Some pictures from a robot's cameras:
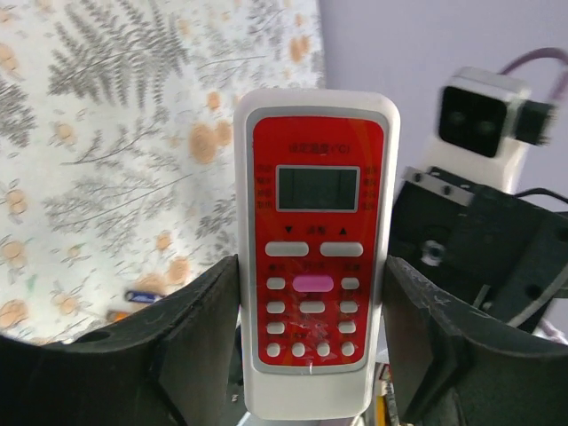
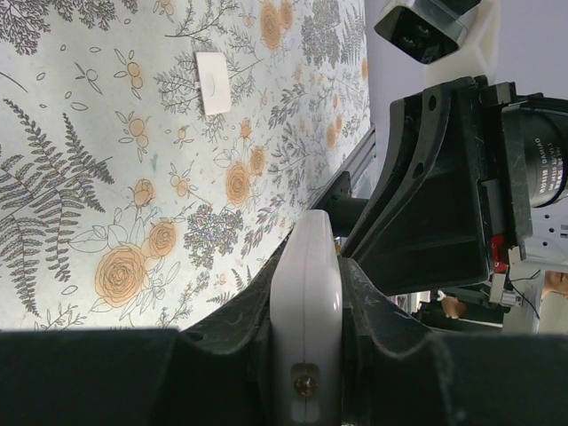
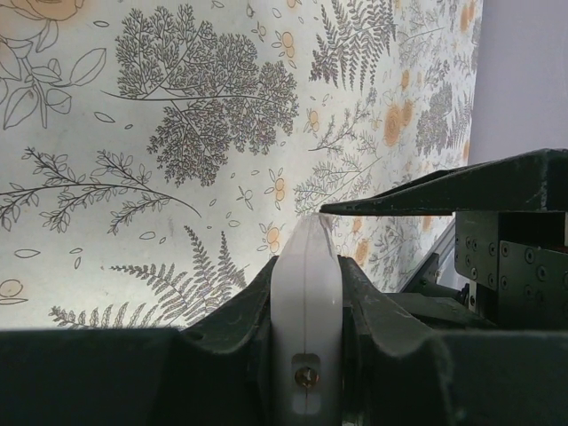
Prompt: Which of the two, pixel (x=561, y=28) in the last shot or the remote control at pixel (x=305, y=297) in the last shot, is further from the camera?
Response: pixel (x=561, y=28) in the last shot

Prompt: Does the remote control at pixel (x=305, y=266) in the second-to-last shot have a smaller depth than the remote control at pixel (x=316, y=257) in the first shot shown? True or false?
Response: true

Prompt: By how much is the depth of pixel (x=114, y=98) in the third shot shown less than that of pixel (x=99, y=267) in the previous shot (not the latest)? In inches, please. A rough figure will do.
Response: 3

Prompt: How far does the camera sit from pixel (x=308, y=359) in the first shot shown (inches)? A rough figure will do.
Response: 6

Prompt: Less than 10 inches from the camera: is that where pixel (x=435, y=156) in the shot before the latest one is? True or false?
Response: true

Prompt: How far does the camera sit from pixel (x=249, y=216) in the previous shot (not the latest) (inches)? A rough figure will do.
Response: 16

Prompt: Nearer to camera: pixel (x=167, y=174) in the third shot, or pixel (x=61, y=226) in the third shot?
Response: pixel (x=61, y=226) in the third shot

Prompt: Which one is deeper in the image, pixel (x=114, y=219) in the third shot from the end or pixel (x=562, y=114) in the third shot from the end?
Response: pixel (x=562, y=114) in the third shot from the end

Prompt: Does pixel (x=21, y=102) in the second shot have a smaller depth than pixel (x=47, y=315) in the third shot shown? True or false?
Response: false

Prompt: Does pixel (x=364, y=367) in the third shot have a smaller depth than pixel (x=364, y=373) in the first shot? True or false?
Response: true

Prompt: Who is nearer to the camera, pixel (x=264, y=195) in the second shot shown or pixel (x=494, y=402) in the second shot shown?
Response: pixel (x=494, y=402) in the second shot shown

